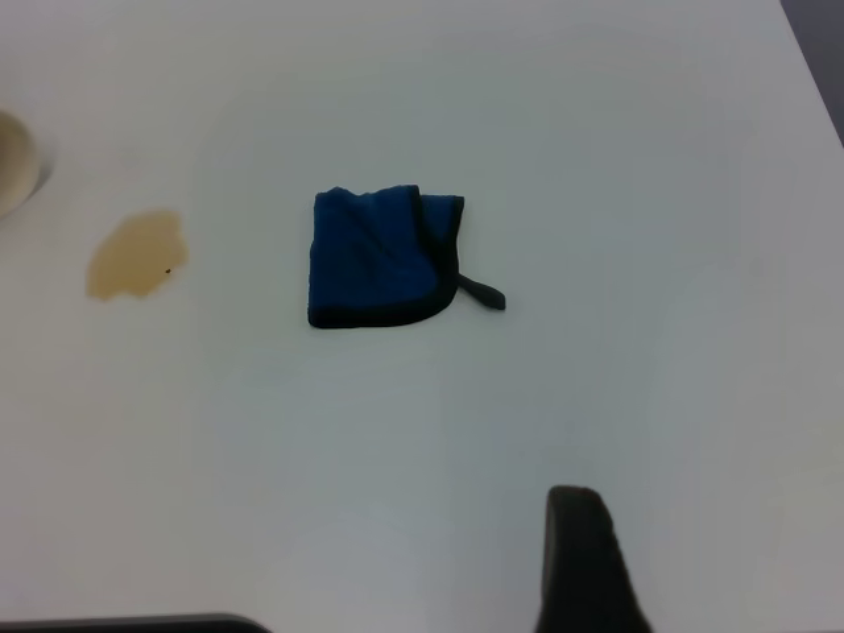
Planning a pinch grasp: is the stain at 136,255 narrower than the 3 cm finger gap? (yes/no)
no
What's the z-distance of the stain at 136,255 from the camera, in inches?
About 23.6 in from the camera.
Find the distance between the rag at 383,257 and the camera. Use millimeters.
Its depth is about 578 mm.
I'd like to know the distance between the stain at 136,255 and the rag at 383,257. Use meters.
Somewhere around 0.185 m.
